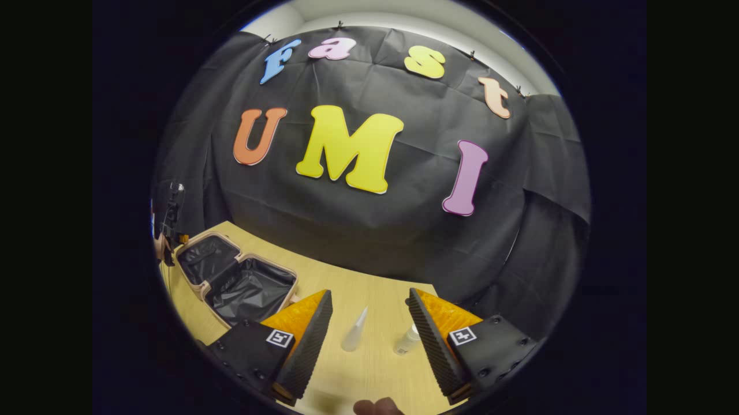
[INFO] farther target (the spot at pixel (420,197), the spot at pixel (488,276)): spot at pixel (488,276)
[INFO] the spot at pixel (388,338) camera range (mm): 445
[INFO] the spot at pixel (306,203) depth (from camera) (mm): 725
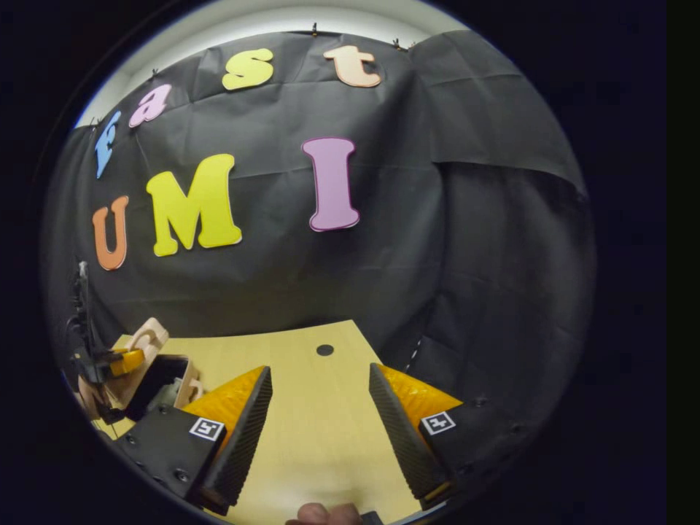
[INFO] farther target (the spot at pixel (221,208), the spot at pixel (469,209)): spot at pixel (469,209)
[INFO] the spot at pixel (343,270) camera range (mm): 807
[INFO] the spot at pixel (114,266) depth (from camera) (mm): 536
